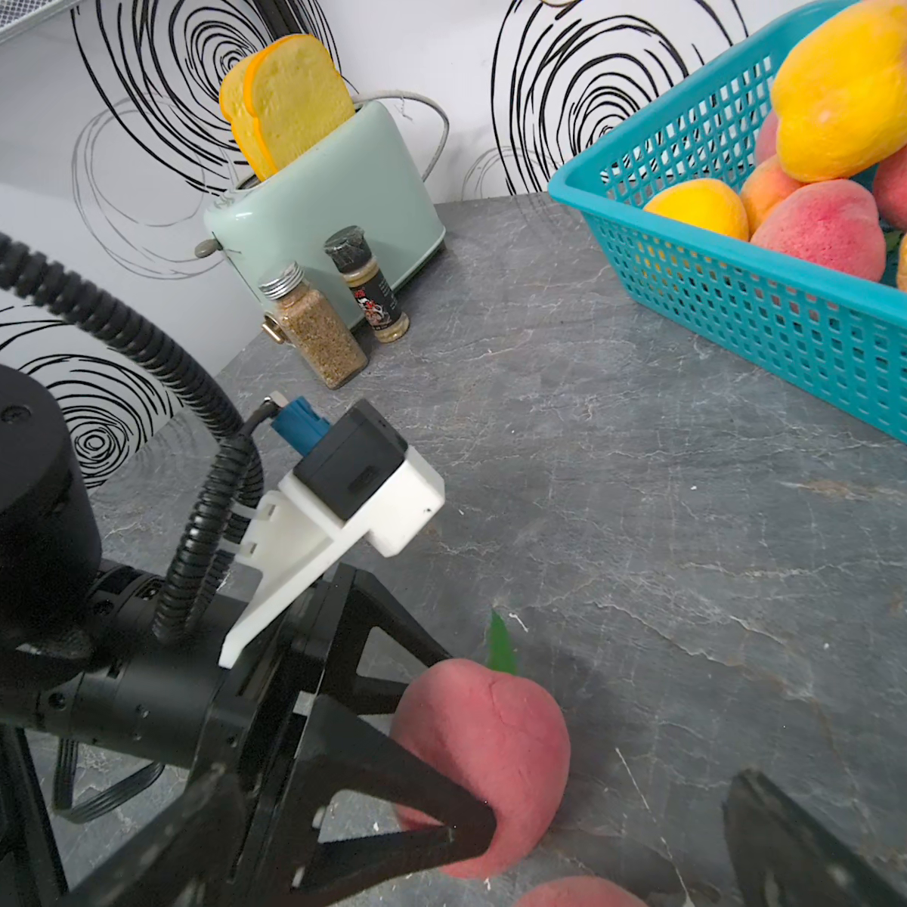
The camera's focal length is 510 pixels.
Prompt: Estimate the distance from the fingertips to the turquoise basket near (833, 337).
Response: 24.0 cm

